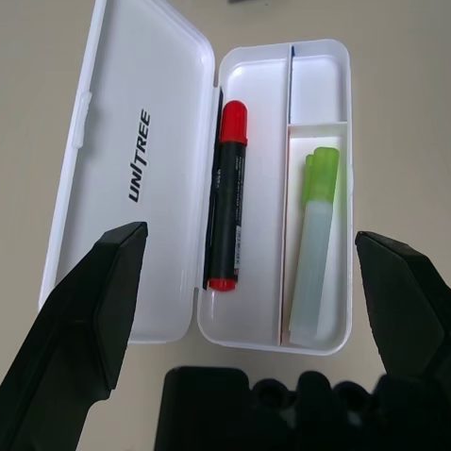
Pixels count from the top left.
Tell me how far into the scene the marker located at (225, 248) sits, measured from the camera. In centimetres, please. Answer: It's roughly 21.8 centimetres from the lens.
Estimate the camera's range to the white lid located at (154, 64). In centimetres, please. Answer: I'd estimate 21.8 centimetres.
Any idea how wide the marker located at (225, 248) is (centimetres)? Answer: Maybe 1.6 centimetres.
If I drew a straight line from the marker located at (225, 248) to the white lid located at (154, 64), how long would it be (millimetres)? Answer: They're about 116 millimetres apart.
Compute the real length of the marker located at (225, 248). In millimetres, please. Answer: around 124 millimetres
